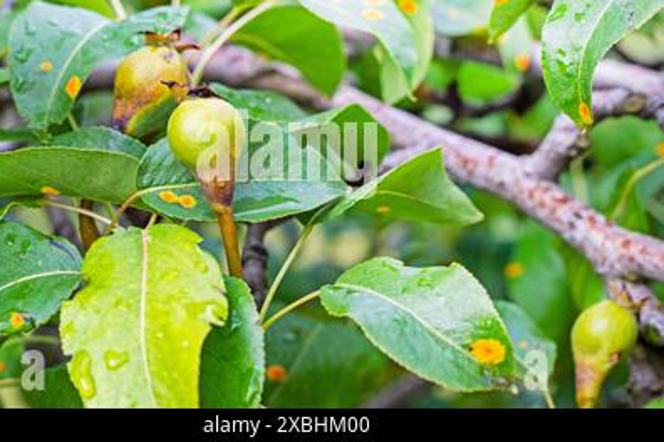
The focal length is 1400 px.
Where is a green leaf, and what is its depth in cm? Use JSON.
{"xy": [36, 176], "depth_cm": 37.7}
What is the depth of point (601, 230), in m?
0.44
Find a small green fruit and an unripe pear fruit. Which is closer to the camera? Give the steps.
Small green fruit: at (599, 347), depth: about 42.2 cm
Unripe pear fruit: at (212, 159), depth: about 36.1 cm
Depths: 36.1 < 42.2
Closer to the camera: unripe pear fruit
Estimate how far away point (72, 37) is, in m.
0.42
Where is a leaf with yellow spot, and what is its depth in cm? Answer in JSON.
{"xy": [364, 17], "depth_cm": 43.4}
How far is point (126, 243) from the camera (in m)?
0.36
